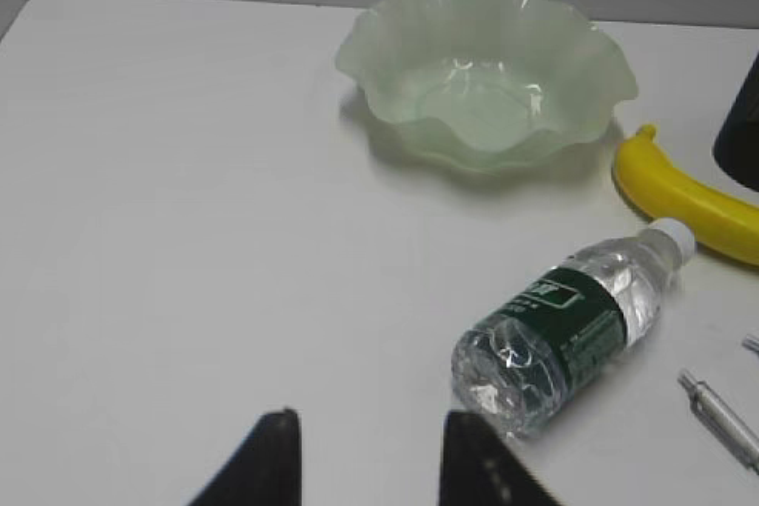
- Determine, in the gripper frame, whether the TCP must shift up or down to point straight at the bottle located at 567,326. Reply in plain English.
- For pointing at the bottle located at 567,326, the required vertical shift in the gripper frame is down.
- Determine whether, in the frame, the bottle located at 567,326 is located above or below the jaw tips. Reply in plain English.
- The bottle located at 567,326 appears above the jaw tips in the frame.
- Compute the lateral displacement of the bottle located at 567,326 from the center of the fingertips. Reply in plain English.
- Measured left/right from the fingertips, the bottle located at 567,326 sits 103 millimetres to the right.
